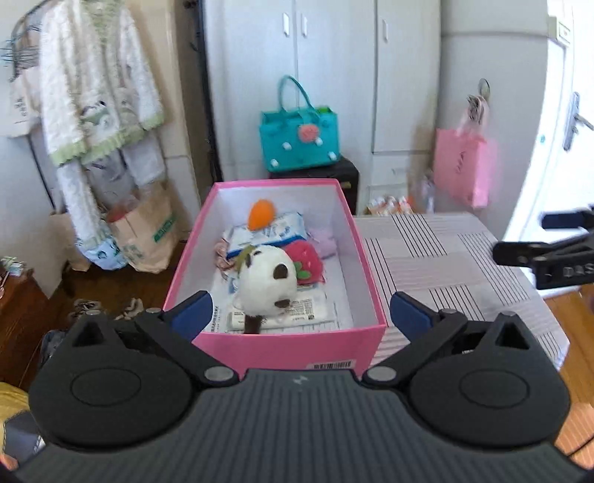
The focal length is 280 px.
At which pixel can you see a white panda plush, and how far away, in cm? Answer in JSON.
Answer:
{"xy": [265, 282], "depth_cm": 30.0}

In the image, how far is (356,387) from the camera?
51mm

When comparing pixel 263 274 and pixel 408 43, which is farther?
pixel 408 43

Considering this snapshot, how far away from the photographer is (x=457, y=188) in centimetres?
101.4

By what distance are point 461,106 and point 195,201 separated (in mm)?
1393

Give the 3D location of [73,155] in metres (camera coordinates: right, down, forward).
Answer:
(-0.684, -0.225, 0.611)

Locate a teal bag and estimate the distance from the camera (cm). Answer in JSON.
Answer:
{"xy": [299, 137], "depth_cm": 99.2}

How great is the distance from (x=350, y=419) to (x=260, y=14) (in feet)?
3.949

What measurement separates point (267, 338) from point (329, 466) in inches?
7.36

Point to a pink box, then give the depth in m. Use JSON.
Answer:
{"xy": [282, 349], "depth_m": 0.225}

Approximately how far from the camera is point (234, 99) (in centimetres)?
103.4

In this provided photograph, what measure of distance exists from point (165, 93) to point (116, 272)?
100.3cm

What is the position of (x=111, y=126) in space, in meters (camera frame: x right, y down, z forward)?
(-0.653, -0.359, 0.752)

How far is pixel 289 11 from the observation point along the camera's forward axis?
0.853 m

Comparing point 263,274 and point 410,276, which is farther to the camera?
point 410,276

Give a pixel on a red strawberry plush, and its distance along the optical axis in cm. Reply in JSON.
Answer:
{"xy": [306, 258], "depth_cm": 36.6}

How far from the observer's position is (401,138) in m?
1.247

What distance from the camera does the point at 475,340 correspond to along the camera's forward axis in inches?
3.03

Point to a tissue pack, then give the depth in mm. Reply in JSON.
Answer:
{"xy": [274, 234], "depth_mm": 432}

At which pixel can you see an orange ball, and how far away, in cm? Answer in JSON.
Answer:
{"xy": [261, 213], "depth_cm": 44.8}

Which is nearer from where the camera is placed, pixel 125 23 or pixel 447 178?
pixel 125 23

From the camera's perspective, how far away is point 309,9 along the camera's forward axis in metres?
0.856

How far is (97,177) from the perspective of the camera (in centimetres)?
117.8
